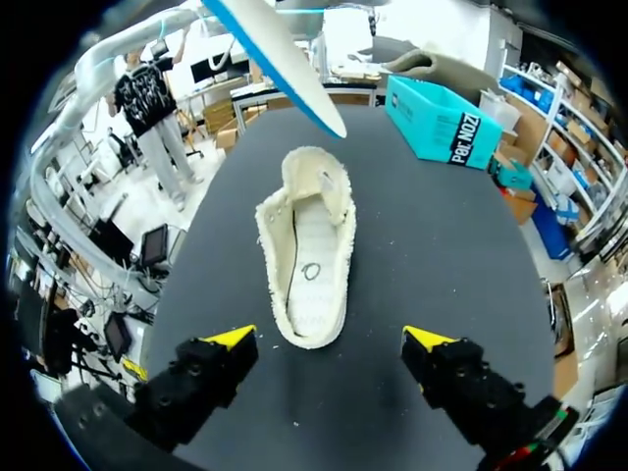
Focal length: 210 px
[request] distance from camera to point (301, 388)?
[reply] 19.3 cm
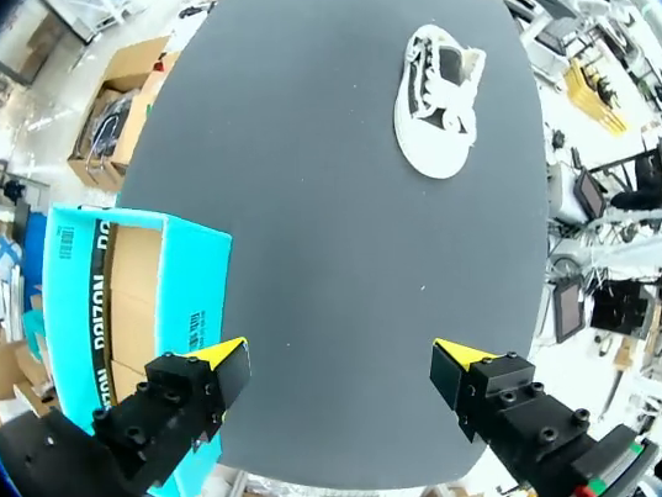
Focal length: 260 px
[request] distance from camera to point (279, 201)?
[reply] 31.2 cm
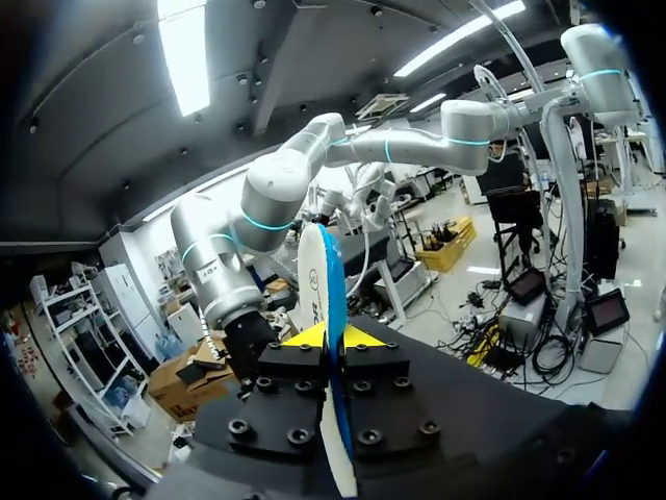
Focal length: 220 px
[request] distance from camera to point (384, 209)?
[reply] 187.9 cm
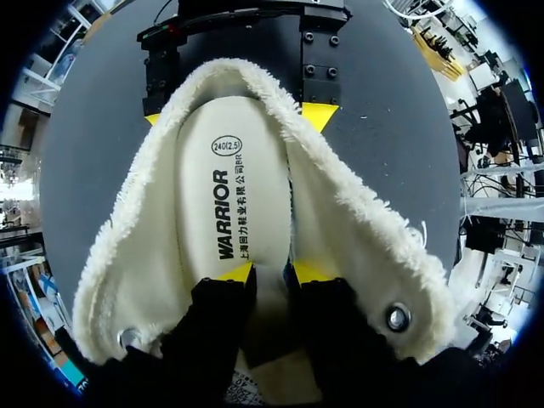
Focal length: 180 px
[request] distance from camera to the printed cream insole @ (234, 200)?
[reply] 9.2 cm
